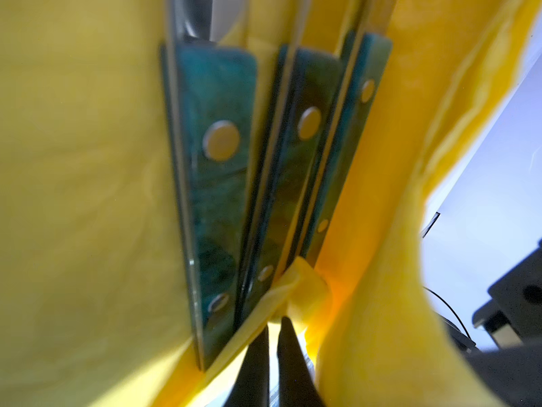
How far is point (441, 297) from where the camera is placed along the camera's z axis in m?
0.632

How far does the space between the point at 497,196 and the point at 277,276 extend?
61.4 centimetres

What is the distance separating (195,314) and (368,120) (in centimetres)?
8.3

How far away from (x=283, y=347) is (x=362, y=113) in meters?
0.076

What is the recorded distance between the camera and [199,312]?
0.065 metres

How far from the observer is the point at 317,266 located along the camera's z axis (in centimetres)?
12.0

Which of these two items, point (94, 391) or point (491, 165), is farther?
point (491, 165)

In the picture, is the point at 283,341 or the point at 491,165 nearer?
the point at 283,341

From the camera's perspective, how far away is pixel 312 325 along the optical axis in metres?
0.111

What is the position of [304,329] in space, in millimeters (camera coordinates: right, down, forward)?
(16, 55, 108)

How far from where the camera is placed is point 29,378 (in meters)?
0.049

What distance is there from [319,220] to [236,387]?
57mm

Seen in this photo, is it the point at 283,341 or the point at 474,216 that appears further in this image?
the point at 474,216

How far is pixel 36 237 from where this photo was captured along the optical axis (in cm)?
4.0

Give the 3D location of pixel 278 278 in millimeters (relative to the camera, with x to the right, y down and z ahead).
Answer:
(3, 29, 94)

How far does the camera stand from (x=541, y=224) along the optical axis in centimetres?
43.7

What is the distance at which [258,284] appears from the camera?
0.269 feet
